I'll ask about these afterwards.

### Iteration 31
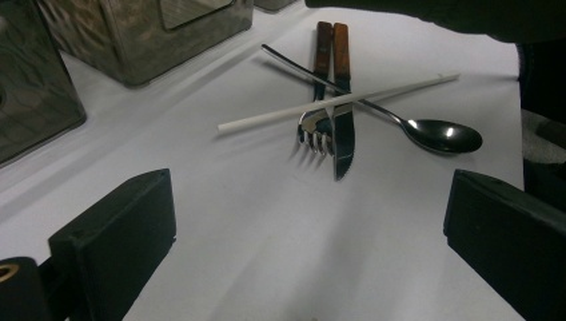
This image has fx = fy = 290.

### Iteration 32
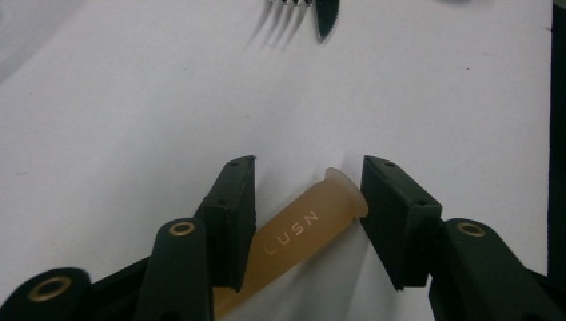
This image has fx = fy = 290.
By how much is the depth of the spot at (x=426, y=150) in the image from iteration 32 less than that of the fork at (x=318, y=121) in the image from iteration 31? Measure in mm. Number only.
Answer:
83
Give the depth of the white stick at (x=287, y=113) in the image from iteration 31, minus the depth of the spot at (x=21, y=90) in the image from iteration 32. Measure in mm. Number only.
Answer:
80

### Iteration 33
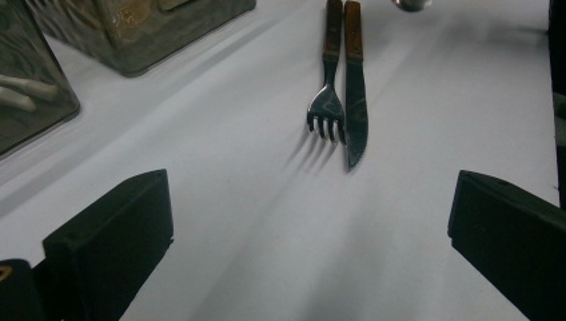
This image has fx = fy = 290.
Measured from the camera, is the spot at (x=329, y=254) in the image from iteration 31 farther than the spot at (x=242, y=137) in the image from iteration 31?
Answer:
No.
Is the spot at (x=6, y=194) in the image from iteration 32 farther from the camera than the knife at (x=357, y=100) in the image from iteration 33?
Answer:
No.
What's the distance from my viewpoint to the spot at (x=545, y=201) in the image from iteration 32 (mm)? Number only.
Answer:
117
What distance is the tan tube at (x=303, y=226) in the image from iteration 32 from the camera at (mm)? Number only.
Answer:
85
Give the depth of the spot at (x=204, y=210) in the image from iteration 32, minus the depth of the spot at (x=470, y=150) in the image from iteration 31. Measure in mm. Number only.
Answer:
-127
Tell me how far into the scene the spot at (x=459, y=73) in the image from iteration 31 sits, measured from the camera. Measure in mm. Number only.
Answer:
283
